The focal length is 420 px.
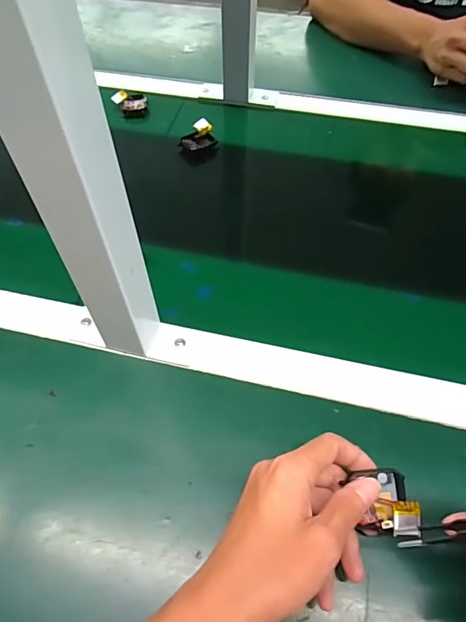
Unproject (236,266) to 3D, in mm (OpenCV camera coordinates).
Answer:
(4, -47, 440)

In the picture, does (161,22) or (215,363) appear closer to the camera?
(215,363)

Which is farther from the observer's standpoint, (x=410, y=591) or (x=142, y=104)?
(x=142, y=104)

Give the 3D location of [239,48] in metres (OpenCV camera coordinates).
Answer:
(0.008, -0.354, 0.569)

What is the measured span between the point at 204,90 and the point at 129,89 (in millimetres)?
112

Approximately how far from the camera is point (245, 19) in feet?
1.772

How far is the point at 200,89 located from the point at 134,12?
32.9 cm

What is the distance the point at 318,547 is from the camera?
0.234 metres

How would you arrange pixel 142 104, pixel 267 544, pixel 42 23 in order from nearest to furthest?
pixel 42 23, pixel 267 544, pixel 142 104

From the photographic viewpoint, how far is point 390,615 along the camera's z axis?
0.909ft

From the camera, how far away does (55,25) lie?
0.180m

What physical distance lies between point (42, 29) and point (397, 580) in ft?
1.236

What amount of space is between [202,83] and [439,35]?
353mm

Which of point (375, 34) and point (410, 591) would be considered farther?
point (375, 34)

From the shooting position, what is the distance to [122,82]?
627 mm

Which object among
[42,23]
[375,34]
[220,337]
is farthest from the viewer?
[375,34]

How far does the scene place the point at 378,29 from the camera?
68.6cm

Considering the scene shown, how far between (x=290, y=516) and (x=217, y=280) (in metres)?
0.252

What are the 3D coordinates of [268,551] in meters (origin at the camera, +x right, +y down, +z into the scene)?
(0.019, 0.132, 0.231)

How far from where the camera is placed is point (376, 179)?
1089 mm

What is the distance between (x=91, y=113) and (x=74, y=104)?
1.6 centimetres

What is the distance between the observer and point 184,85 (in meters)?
0.648

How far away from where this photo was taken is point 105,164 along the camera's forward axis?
0.244 meters
